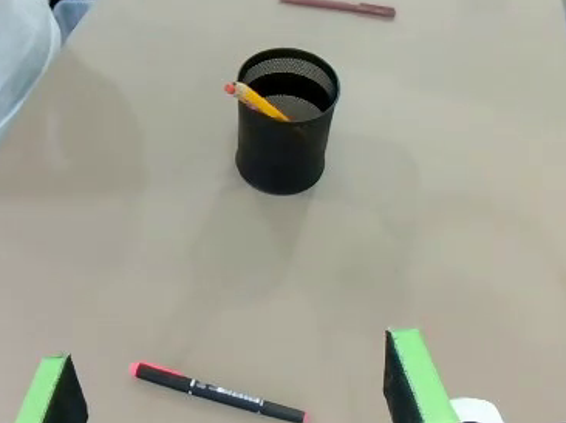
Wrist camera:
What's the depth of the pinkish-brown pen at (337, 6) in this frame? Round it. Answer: ~64 centimeters.
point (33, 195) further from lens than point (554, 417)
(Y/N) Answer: Y.
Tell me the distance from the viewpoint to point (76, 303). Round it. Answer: ~43 centimeters.
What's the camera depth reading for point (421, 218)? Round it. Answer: ~50 centimeters.
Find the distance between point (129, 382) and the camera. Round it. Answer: ~40 centimeters.
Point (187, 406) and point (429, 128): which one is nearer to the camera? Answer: Point (187, 406).
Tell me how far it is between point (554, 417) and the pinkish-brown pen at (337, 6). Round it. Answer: ~50 centimeters.
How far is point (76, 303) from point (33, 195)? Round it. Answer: ~12 centimeters.
